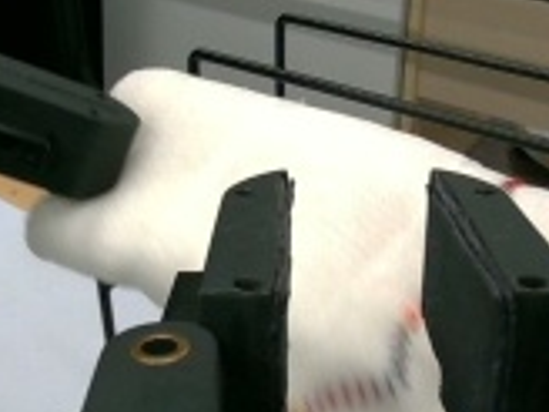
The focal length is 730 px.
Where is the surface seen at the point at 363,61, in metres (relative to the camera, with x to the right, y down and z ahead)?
(0.196, -0.317, 1.586)

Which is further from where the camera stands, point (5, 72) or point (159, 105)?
point (159, 105)

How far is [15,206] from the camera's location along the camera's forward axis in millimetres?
663

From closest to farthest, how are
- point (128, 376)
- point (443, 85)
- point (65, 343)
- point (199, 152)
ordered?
point (128, 376)
point (199, 152)
point (65, 343)
point (443, 85)

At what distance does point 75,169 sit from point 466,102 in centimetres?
143.5

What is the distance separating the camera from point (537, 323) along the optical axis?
0.239ft

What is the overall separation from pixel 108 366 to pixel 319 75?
1639 mm

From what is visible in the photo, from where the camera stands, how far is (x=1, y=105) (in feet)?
0.54

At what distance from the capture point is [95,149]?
0.565 feet

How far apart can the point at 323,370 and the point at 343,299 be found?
0.58 inches

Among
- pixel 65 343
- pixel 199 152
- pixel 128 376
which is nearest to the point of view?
pixel 128 376

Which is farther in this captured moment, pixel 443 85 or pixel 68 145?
pixel 443 85

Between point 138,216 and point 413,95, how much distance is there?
4.789 feet

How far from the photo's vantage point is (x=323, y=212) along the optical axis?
0.16 m

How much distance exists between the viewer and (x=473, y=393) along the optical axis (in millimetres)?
83

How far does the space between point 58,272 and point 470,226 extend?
52.7 centimetres

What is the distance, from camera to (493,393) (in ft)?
0.25

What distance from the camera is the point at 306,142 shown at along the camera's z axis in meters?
0.18

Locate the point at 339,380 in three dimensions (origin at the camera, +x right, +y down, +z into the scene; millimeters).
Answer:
(13, 35, 146)

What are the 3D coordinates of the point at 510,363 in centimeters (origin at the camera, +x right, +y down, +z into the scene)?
(2.4, 1.6, 7.4)

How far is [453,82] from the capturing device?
1.51m

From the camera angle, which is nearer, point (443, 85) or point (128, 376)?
point (128, 376)
